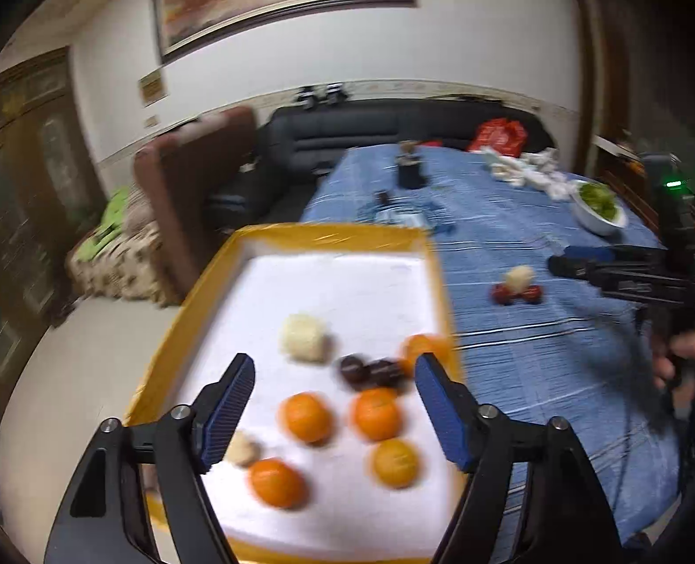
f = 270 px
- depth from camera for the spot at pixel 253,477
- 0.125 meters.
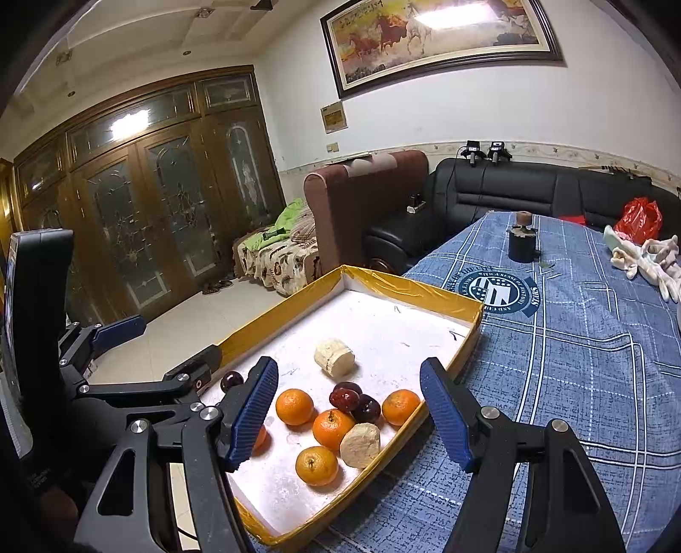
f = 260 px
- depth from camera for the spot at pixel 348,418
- 0.197 meters.
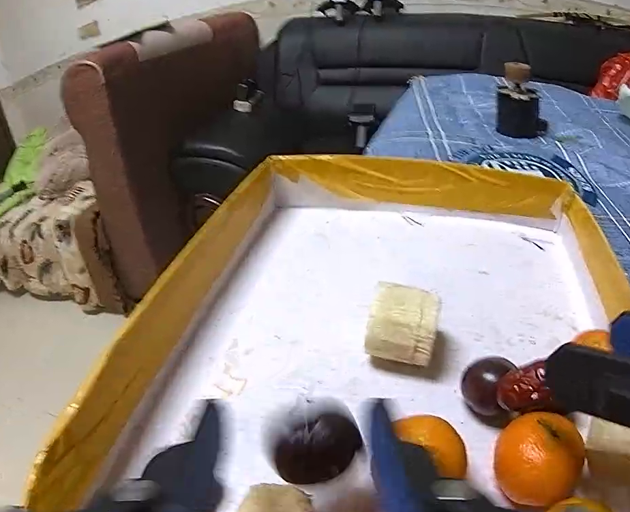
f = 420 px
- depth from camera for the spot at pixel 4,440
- 1.011 meters.
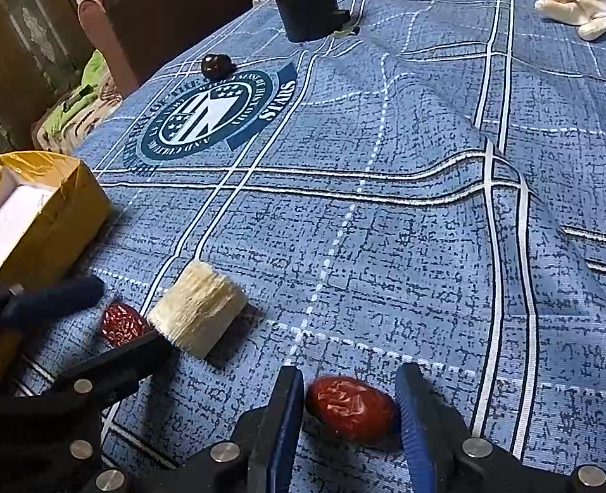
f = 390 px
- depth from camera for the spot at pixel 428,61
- 0.240 meters.
